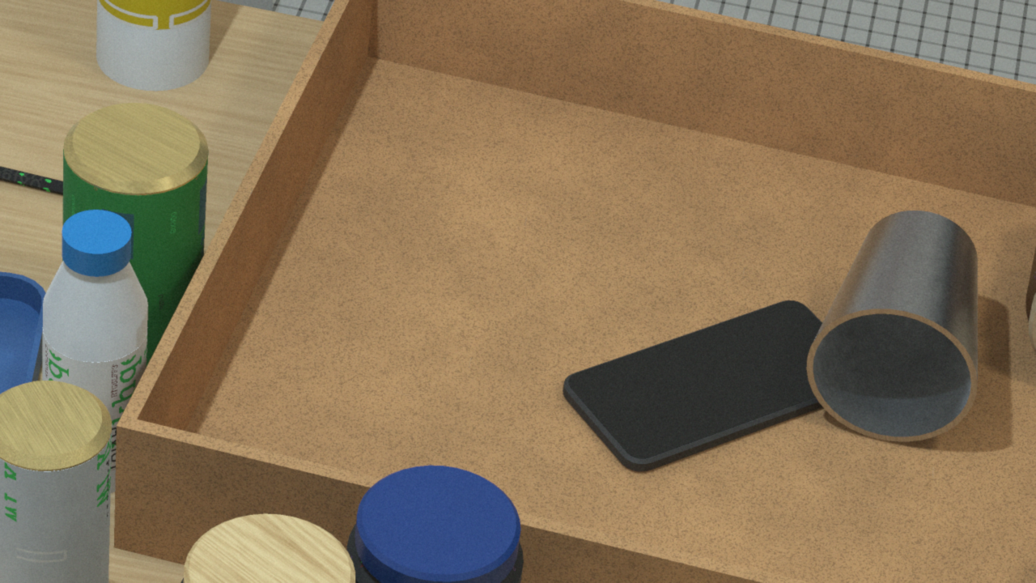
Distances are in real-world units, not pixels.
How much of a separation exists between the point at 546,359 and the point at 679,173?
0.17m

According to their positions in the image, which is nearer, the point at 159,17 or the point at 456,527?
the point at 456,527

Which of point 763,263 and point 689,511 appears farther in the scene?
point 763,263

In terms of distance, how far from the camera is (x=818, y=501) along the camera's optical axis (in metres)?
1.53

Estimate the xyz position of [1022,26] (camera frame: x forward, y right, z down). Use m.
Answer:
(3.148, 0.487, -0.256)

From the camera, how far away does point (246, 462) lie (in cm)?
141.3

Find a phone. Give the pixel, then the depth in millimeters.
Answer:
(700, 387), 1570 millimeters

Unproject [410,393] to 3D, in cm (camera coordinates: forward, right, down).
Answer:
(155.9, -5.1, 4.9)

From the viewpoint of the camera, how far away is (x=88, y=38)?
5.752 ft

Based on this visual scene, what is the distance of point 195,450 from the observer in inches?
55.75

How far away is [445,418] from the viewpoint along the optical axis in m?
1.55

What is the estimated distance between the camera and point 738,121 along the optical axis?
172.8 centimetres

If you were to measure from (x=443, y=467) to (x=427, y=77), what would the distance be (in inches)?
18.11

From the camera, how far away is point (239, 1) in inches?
111.35

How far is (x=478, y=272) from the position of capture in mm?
1632

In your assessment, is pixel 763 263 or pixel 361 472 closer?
pixel 361 472

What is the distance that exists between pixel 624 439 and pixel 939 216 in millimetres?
195

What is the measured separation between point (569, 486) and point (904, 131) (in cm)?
31.0
